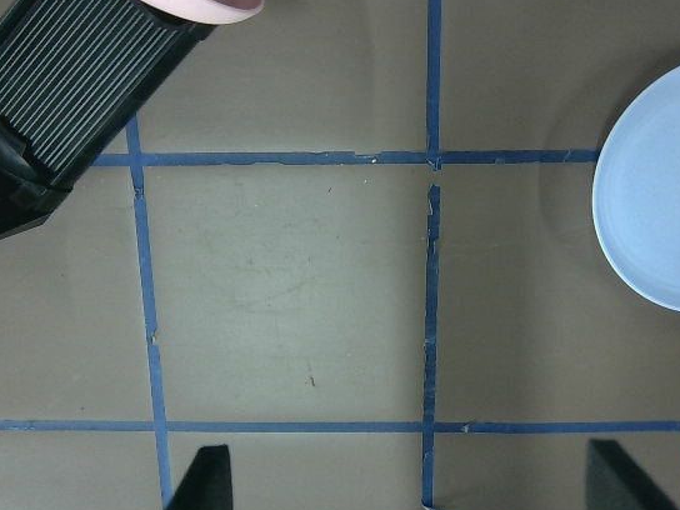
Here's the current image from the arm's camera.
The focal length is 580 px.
**Question:** What does the arm have to do, in the gripper's frame, to bring its fingertips to the plate @ <675, 168>? Give it in centimetres.
**Answer:** Right by 23.6cm, up by 8.7cm, forward by 31.1cm

